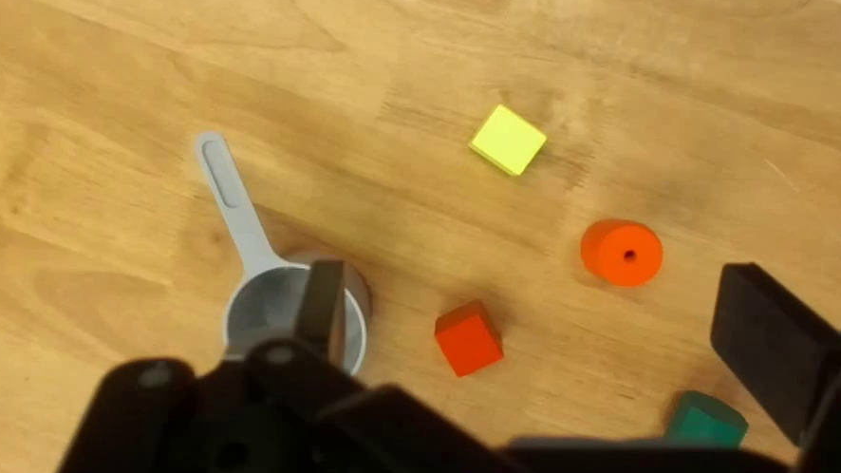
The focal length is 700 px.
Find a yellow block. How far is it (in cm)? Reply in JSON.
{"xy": [507, 141], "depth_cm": 40.3}
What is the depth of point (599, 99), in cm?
42.0
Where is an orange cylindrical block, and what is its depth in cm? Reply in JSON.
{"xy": [621, 245], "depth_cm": 39.4}
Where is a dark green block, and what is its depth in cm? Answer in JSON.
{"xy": [705, 423], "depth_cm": 41.7}
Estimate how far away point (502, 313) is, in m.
0.452
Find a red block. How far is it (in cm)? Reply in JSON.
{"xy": [465, 332], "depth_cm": 42.7}
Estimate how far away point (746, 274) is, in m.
0.148
